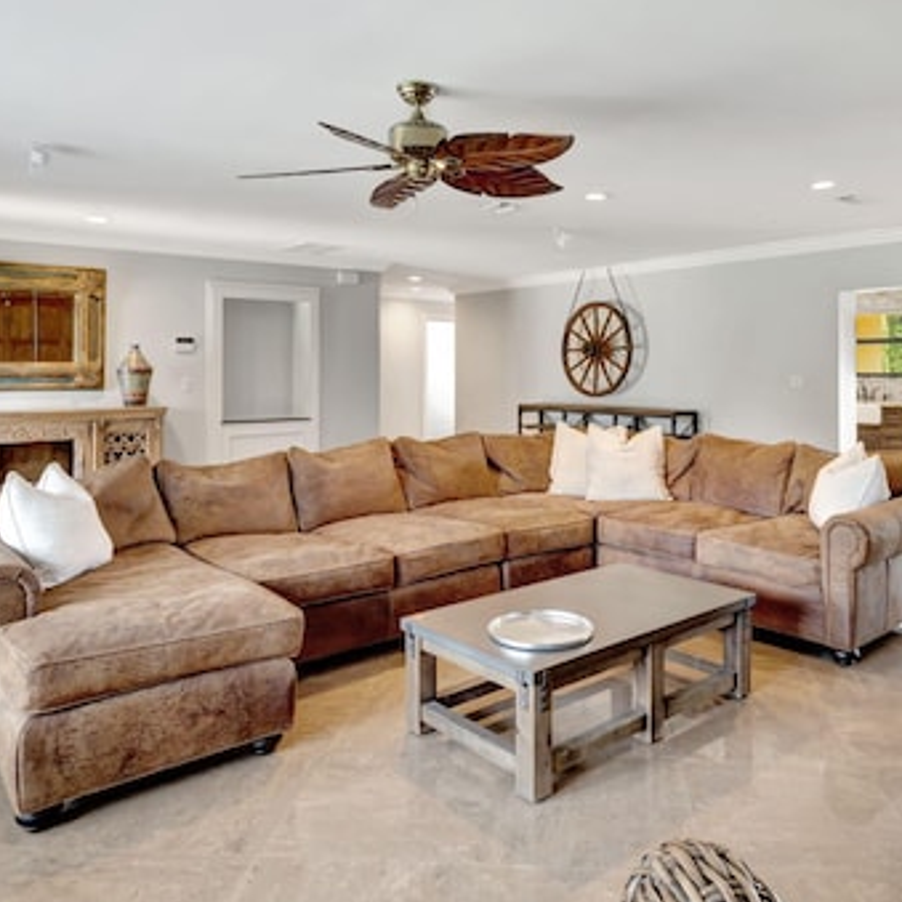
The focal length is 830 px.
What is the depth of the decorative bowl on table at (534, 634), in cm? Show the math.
Opposite edges: (487, 634), (594, 627)
Actual size: about 36.5 cm
Size in the image = sqrt((594 - 487)^2 + (634 - 627)^2) = 107 px
Distance = focal length * actual size / size in the image = 830 * 36.5 / 107 = 283.1 cm
